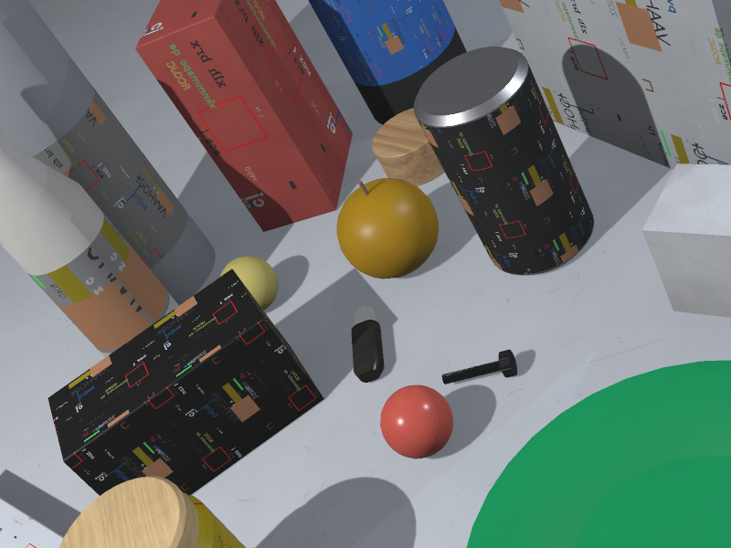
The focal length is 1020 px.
The distance from the box at x=251, y=103 to the point at x=329, y=111 is 0.10 m.
Comparing the plug at x=366, y=345 and the cylinder at x=406, y=150, the more distant object is the cylinder.
The box at x=251, y=103 sits 0.69 m from the camera.
The distance between the lens and the bolt at x=502, y=365 is 0.54 m.
When the point at x=504, y=103 and the point at x=248, y=23 are compared by camera distance, the farther is the point at x=248, y=23.
Looking through the camera, the point at x=6, y=306 is about 0.87 m away.
From the bolt at x=502, y=365 to the cylinder at x=406, y=150 it is 0.21 m.
